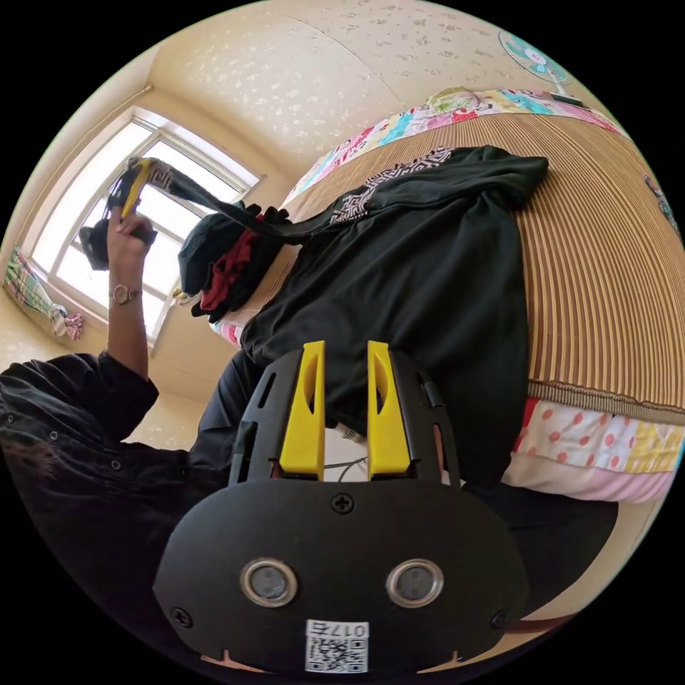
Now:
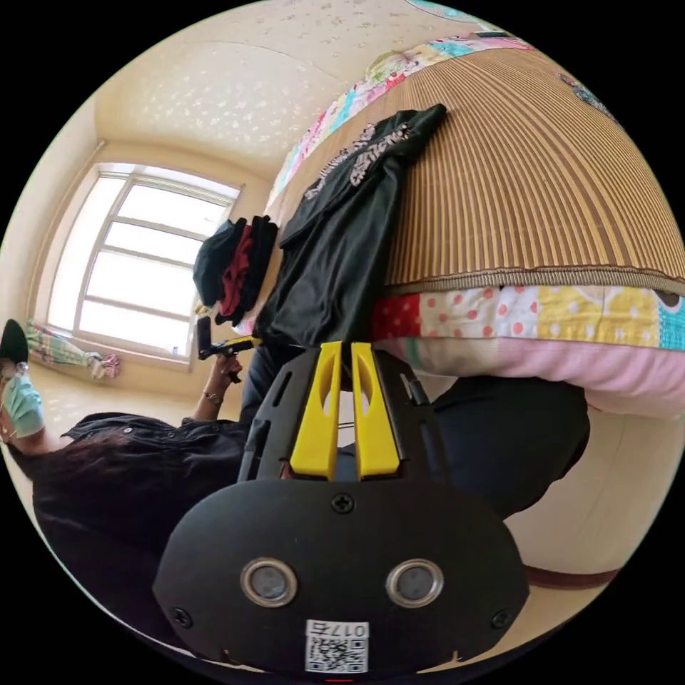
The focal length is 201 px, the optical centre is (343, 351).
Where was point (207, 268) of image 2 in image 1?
[200, 249]
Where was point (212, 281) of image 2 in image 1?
[201, 266]
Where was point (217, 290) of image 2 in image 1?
[204, 278]
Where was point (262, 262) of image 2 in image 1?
[267, 259]
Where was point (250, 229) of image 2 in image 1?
[262, 220]
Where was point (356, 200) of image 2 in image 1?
[450, 219]
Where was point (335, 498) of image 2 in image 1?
on the gripper
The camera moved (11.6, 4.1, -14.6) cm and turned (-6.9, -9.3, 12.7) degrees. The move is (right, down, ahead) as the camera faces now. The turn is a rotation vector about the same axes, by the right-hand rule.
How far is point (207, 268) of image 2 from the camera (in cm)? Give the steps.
In image 1: (200, 249)
Lens distortion: too large to triangulate
Depth by eye ~ 74.3 cm
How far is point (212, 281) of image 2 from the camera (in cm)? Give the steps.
In image 1: (201, 266)
Lens distortion: too large to triangulate
Depth by eye ~ 78.1 cm
